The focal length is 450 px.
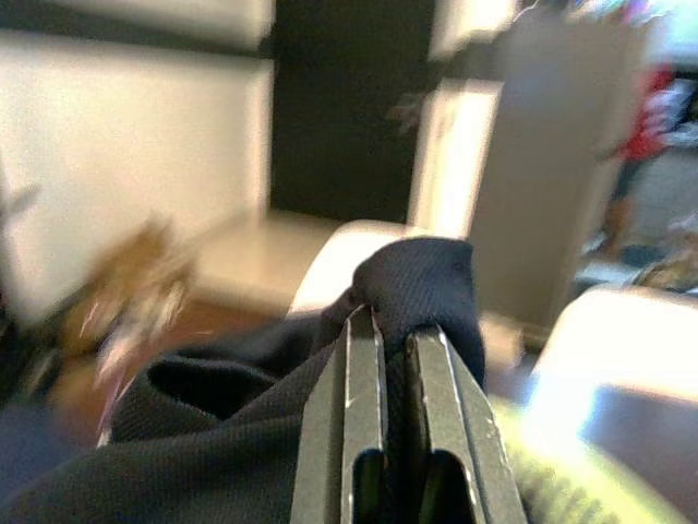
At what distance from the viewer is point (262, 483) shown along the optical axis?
90mm

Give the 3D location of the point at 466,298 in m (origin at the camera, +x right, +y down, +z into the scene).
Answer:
(0.024, 0.008, 0.096)

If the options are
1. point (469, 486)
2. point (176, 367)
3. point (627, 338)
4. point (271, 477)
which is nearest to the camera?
point (469, 486)

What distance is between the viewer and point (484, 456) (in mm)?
64

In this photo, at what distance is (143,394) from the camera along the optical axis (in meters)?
0.116

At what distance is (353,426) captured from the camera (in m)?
0.067

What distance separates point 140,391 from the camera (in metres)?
0.117

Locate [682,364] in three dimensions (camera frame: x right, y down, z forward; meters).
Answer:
(0.512, 0.161, 0.687)

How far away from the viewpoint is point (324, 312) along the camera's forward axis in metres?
0.121

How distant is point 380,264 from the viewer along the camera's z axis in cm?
10.6

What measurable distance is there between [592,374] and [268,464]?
0.722m

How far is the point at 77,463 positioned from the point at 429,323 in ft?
0.285

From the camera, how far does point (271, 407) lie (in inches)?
3.93

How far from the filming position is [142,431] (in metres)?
0.113

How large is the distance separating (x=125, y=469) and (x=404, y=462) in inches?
2.60

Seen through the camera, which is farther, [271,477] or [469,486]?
[271,477]

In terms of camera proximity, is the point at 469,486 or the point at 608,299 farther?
the point at 608,299

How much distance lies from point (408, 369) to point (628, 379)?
2.436ft

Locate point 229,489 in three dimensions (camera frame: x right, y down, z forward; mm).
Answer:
(-26, 48, 92)

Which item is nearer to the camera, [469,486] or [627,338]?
[469,486]

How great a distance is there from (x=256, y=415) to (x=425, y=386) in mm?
46

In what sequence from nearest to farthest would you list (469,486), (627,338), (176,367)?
(469,486) → (176,367) → (627,338)

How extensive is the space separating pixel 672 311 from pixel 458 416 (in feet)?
2.751
